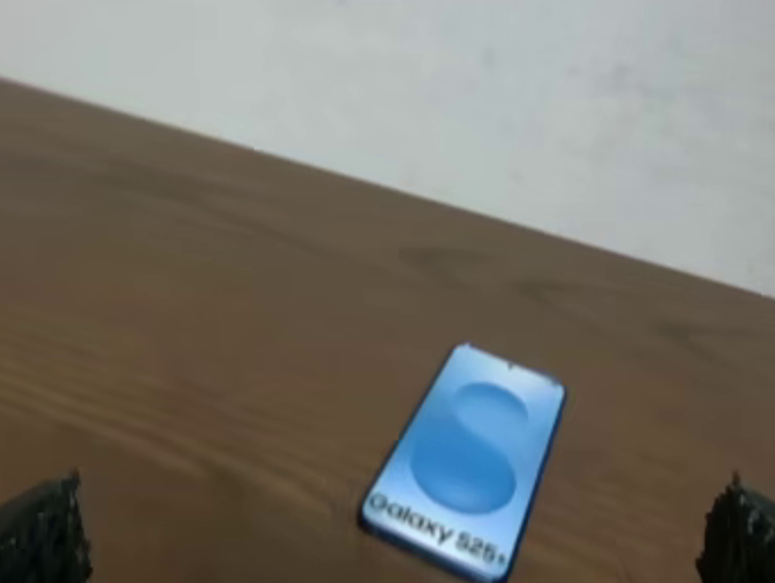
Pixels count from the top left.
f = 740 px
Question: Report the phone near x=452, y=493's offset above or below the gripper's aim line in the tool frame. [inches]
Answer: The gripper should go 7.4 in down.

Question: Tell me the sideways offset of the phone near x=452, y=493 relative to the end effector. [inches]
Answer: From here, 0.9 in right.

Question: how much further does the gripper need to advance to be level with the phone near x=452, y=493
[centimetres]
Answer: 20.6 cm or so.

